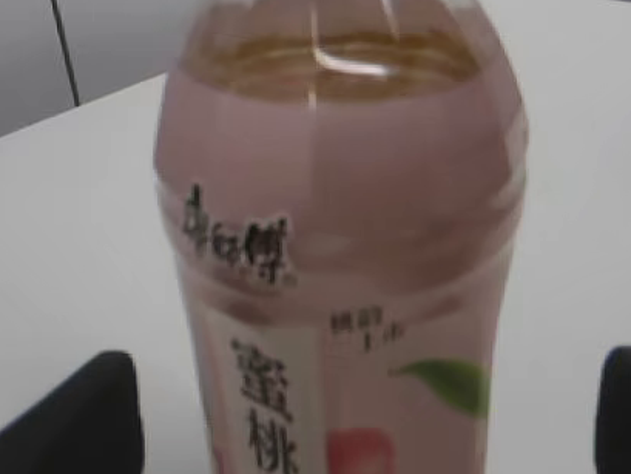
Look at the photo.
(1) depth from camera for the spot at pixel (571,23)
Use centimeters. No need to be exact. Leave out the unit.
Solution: 56
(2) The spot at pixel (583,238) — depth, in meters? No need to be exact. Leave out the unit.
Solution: 0.34
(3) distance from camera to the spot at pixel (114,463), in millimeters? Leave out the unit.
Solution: 112
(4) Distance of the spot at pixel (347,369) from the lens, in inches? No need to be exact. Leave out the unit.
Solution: 5
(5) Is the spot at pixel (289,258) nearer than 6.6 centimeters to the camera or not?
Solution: No.
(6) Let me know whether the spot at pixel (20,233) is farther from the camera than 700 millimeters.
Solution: No.
